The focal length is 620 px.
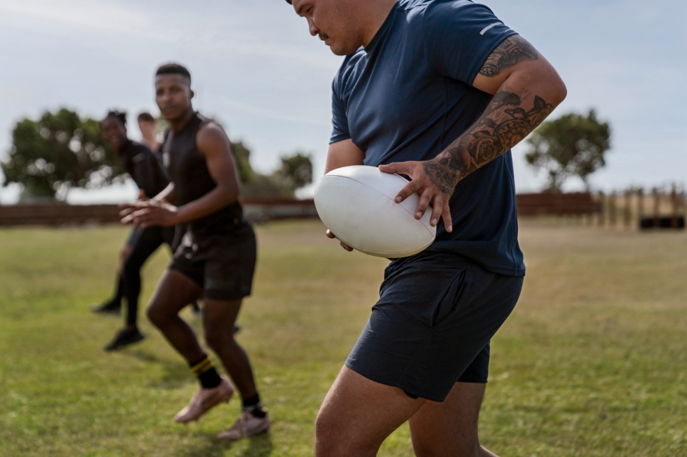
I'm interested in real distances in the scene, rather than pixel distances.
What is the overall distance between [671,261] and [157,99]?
484 inches

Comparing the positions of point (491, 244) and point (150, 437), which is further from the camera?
point (150, 437)

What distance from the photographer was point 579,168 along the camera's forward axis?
6669cm

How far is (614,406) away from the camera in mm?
4668

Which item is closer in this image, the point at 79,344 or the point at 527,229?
the point at 79,344

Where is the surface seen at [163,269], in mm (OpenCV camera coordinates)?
(-4445, 1019, 15180)

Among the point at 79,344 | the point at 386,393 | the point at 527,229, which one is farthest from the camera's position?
the point at 527,229

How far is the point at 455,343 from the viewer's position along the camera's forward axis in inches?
82.3

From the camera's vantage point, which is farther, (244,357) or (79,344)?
(79,344)

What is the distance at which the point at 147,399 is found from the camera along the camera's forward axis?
510cm

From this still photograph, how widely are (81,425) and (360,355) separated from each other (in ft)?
10.5

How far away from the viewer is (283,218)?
43.3 metres

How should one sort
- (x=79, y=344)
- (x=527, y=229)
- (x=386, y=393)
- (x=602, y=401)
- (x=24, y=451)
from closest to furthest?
1. (x=386, y=393)
2. (x=24, y=451)
3. (x=602, y=401)
4. (x=79, y=344)
5. (x=527, y=229)

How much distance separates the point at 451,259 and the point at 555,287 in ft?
31.6

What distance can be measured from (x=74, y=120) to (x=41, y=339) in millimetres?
58790

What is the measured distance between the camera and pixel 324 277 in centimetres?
1385

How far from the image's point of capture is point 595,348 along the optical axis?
21.7ft

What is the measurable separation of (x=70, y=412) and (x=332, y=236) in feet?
11.4

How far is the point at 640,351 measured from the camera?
6375mm

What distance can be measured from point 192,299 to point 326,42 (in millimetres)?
2613

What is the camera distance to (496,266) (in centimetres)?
213

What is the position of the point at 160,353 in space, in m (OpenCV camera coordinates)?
(-2.01, 1.37, 6.77)

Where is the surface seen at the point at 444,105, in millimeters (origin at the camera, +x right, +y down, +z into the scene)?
(346, -420, 2102)
